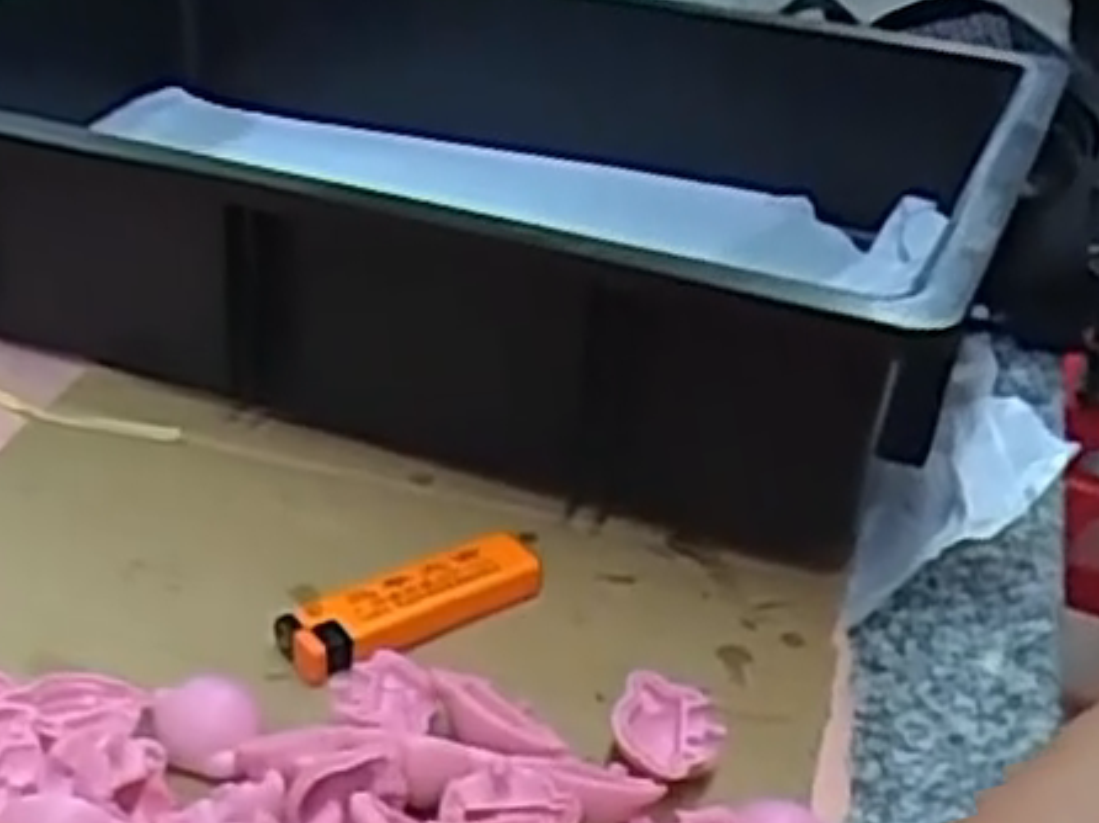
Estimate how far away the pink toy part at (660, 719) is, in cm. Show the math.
Opposite edges: (611, 709), (721, 751)
Physical size: about 3.1 cm
Size in the image = sqrt((721 - 611)^2 + (751 - 709)^2) = 118 px
Focal length: about 1610 px
Depth = focal length * physical size / size in the image = 1610 * 3.1 / 118 = 42.3 cm
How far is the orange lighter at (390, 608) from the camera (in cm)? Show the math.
Opposite edges: (281, 654), (539, 555)
Physical size: about 7.9 cm
Size in the image = sqrt((539 - 281)^2 + (654 - 555)^2) = 276 px
Depth = focal length * physical size / size in the image = 1610 * 7.9 / 276 = 46.1 cm
